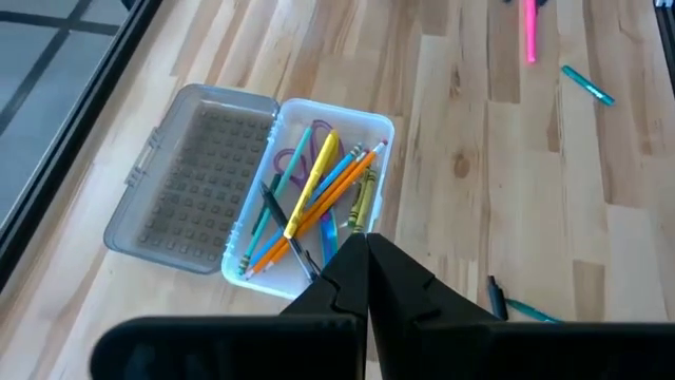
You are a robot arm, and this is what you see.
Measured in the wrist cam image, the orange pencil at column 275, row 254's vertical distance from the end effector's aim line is 5.0 inches down.
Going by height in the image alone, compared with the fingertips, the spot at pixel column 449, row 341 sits lower.
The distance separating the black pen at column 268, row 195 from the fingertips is 10.6 inches.
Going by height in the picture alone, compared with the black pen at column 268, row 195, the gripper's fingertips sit lower.
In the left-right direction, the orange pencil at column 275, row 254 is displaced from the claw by 3.0 inches left.
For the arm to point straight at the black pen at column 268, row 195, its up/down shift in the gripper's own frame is 2.9 inches down.
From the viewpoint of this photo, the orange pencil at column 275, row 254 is 14.0 inches away.
